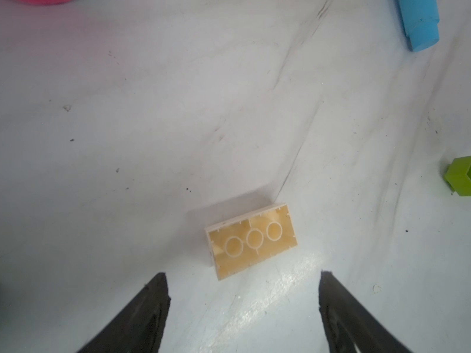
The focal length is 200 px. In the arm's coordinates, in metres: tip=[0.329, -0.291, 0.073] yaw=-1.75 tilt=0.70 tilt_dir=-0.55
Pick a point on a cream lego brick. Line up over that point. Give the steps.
Cream lego brick: pixel (252, 237)
Going straight down, the gripper lands at: (227, 263)
Error right in the picture ≈ 0.018 m
Error up in the picture ≈ 0.015 m
Picture right, in the arm's axes = (cos(yaw), sin(yaw)) = (cos(-1.75), sin(-1.75)) = (-0.178, -0.984)
Picture up, in the arm's axes = (-sin(yaw), cos(yaw)) = (0.984, -0.178)
Move = error right × picture right + error up × picture up = 0.018 × (-0.178, -0.984) + 0.015 × (0.984, -0.178) = (0.012, -0.020) m
New position = tip + move = (0.329, -0.291) + (0.012, -0.020) = (0.341, -0.311) m
Length of the move = √(0.012² + (-0.020)²) = 0.023 m
Lined up already (within 0.02 m)? 0.023 ≥ 0.02, so no
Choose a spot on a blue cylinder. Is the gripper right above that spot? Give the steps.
Blue cylinder: pixel (413, 12)
Going straight down, the gripper lands at: (227, 263)
Error right in the picture ≈ 0.225 m
Error up in the picture ≈ 0.254 m
Picture right, in the arm's axes = (cos(yaw), sin(yaw)) = (cos(-1.75), sin(-1.75)) = (-0.178, -0.984)
Picture up, in the arm's axes = (-sin(yaw), cos(yaw)) = (0.984, -0.178)
Move = error right × picture right + error up × picture up = 0.225 × (-0.178, -0.984) + 0.254 × (0.984, -0.178) = (0.210, -0.267) m
New position = tip + move = (0.329, -0.291) + (0.210, -0.267) = (0.539, -0.558) m
Length of the move = √(0.210² + (-0.267)²) = 0.340 m
Lined up (within 0.02 m)? 0.340 ≥ 0.02, so no
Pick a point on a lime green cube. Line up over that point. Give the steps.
Lime green cube: pixel (468, 177)
Going straight down, the gripper lands at: (227, 263)
Error right in the picture ≈ 0.279 m
Error up in the picture ≈ 0.068 m
Picture right, in the arm's axes = (cos(yaw), sin(yaw)) = (cos(-1.75), sin(-1.75)) = (-0.178, -0.984)
Picture up, in the arm's axes = (-sin(yaw), cos(yaw)) = (0.984, -0.178)
Move = error right × picture right + error up × picture up = 0.279 × (-0.178, -0.984) + 0.068 × (0.984, -0.178) = (0.017, -0.287) m
New position = tip + move = (0.329, -0.291) + (0.017, -0.287) = (0.346, -0.578) m
Length of the move = √(0.017² + (-0.287)²) = 0.288 m
Lined up already (within 0.02 m)? 0.288 ≥ 0.02, so no
